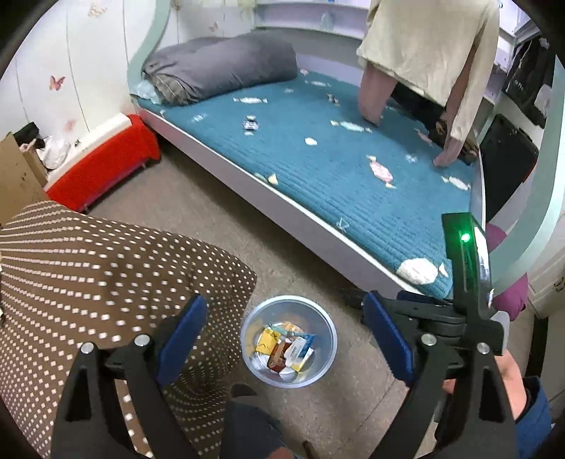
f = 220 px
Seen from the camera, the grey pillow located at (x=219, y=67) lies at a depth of 83.4 cm.
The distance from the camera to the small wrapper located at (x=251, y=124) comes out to 76.0 cm.
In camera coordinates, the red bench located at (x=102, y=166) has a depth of 90.4 cm.
